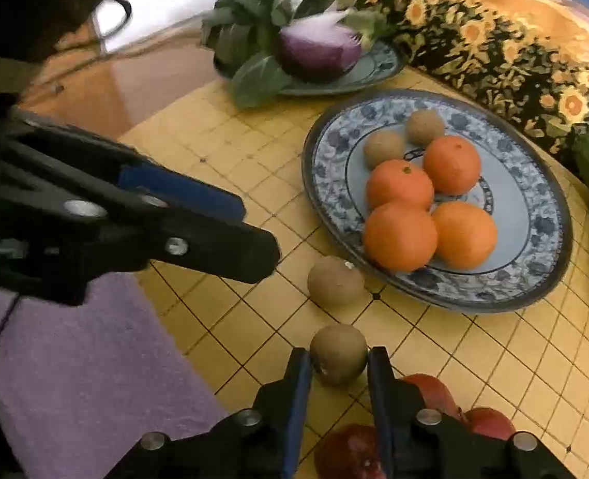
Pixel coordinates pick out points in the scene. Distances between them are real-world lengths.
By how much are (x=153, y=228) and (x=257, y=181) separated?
11.9cm

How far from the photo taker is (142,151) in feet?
0.715

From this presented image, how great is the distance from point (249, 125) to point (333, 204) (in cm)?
10.3

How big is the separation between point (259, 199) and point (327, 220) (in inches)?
2.00

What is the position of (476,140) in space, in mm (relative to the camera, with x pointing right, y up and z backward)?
(133, 79, -203)

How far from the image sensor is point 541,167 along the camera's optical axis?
0.572ft

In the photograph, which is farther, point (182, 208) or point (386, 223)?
point (386, 223)

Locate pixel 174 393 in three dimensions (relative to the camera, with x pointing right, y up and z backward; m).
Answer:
(-0.055, -0.065, -0.122)

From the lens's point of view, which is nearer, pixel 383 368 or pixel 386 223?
pixel 383 368

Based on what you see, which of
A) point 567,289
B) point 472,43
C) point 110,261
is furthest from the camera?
point 472,43

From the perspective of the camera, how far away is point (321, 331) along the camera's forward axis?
4.73 inches

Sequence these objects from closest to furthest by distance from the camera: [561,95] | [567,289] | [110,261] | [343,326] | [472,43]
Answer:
1. [110,261]
2. [343,326]
3. [567,289]
4. [561,95]
5. [472,43]

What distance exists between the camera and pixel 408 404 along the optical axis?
78 millimetres

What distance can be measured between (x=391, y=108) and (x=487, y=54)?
0.124 meters

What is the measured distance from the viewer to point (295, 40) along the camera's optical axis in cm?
19.8

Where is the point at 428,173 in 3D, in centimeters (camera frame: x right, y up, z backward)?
(7.4, 3.9, -16.6)

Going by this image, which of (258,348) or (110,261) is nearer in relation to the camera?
(110,261)

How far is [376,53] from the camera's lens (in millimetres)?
273

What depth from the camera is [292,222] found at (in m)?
0.174

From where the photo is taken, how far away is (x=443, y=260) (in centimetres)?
14.2

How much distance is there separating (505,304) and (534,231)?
0.071 m

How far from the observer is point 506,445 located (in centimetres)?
5.4

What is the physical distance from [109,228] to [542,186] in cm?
23.9
